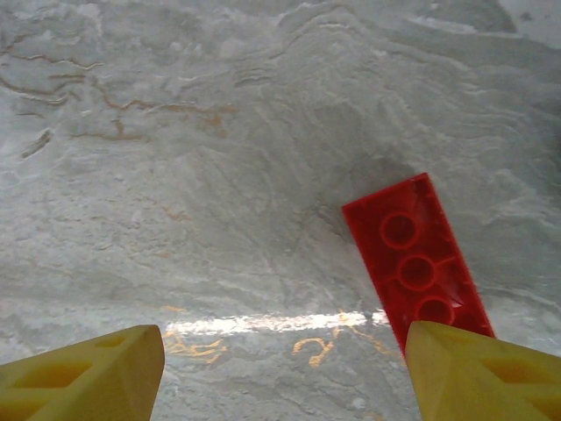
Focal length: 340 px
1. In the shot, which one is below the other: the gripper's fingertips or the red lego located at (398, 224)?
The gripper's fingertips.
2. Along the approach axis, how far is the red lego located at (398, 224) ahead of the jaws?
1.7 in.
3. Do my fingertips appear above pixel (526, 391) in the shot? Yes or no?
Yes.
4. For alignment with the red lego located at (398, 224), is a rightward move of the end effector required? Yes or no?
yes
